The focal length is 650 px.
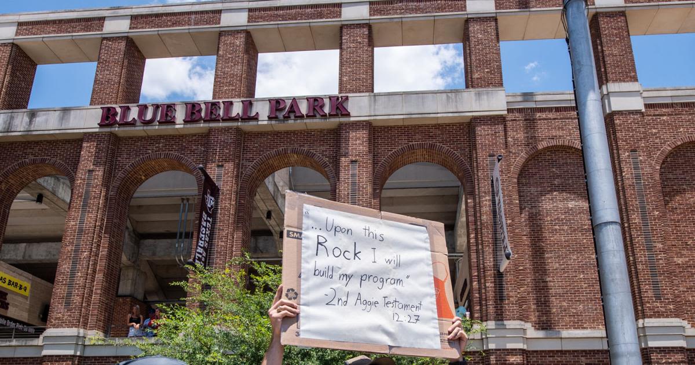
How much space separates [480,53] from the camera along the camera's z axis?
21062mm

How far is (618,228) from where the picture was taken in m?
9.05

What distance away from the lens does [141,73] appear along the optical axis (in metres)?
23.5

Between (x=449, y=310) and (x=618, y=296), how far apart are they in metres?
3.87

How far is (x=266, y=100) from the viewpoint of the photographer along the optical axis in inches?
829

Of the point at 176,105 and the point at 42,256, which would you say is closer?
the point at 176,105

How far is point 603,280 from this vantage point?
8.92 m

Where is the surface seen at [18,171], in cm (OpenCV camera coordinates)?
(-1101, -38, 2173)

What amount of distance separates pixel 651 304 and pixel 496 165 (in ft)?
18.1

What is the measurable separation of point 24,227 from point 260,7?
59.0 ft

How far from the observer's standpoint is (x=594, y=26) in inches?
830

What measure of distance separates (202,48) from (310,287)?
19.7 meters

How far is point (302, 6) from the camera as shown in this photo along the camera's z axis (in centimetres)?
2242

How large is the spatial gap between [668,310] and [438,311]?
1396 centimetres

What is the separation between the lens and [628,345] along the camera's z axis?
838 cm

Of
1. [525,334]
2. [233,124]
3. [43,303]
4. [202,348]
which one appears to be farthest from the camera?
[43,303]

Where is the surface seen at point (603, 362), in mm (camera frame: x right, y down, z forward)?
(6880, 4838, 17453)

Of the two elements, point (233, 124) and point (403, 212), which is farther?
point (403, 212)

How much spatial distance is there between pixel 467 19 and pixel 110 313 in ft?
48.9

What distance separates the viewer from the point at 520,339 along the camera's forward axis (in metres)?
17.4

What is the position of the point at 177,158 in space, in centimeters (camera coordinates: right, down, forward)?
(-552, -78, 2108)

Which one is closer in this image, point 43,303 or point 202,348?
point 202,348

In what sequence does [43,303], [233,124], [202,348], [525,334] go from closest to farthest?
1. [202,348]
2. [525,334]
3. [233,124]
4. [43,303]
